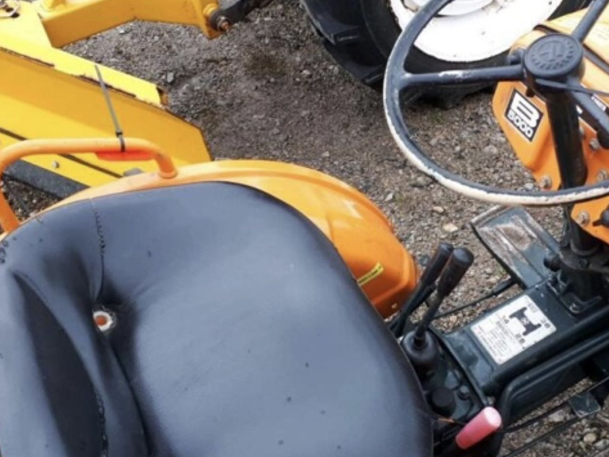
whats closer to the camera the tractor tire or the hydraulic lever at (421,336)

hydraulic lever

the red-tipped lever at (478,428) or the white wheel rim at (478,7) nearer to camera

red-tipped lever

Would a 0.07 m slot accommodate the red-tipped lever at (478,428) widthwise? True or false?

true

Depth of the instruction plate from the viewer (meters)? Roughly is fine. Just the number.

1.9

